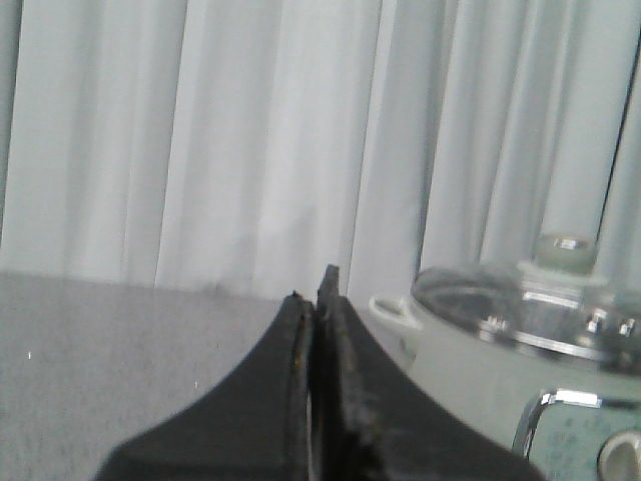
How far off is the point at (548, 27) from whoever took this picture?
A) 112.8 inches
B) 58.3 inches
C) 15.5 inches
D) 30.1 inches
D)
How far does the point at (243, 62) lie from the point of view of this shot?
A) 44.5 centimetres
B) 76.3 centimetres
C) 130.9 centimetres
B)
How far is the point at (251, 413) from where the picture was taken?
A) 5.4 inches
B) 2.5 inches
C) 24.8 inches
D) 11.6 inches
B)
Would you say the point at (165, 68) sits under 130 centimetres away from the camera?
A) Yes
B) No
A)
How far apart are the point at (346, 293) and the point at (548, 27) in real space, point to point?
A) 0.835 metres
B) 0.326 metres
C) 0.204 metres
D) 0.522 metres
D)
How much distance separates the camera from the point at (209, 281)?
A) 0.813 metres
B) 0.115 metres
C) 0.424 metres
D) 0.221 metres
A)
